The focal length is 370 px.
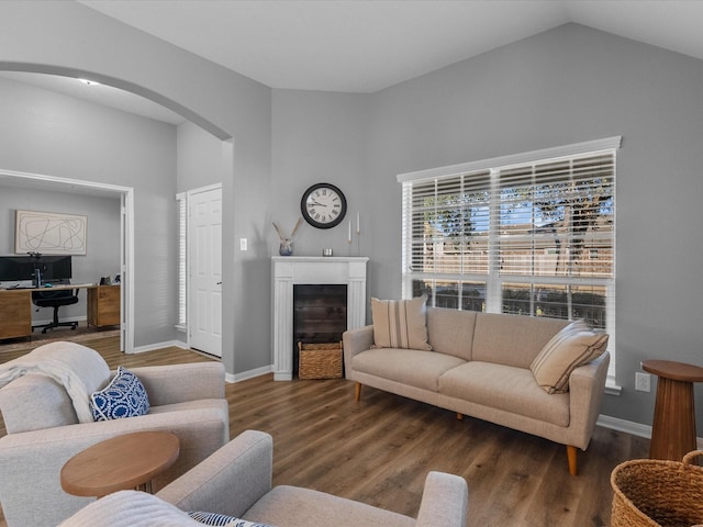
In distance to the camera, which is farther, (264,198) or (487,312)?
(264,198)

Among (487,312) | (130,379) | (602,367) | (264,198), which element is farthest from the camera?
(264,198)

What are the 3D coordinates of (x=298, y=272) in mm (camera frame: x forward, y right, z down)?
(3971, -570, 100)

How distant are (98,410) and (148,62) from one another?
112 inches

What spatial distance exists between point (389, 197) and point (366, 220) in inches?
14.8

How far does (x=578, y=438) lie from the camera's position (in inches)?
84.4

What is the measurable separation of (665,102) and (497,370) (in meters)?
2.21

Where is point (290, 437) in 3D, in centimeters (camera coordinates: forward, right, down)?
(265, -43, 124)

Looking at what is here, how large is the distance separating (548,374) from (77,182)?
528 centimetres

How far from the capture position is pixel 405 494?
1.99m

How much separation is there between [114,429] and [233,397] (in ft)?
6.27

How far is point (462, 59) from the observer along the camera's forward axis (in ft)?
11.6

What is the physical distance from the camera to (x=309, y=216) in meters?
4.20

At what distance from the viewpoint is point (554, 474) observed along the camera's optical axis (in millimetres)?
2186

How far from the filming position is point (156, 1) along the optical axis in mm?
2725

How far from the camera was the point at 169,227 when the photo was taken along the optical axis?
17.5ft

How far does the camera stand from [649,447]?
2.47 meters

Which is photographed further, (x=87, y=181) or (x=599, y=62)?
(x=87, y=181)

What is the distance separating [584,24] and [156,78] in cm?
350

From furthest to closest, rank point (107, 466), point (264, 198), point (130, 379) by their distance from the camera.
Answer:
point (264, 198)
point (130, 379)
point (107, 466)

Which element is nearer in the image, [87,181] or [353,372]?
[353,372]

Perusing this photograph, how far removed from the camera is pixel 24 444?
1433mm

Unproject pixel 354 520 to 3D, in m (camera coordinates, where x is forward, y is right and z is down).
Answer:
(1.15, 0.01, 0.80)
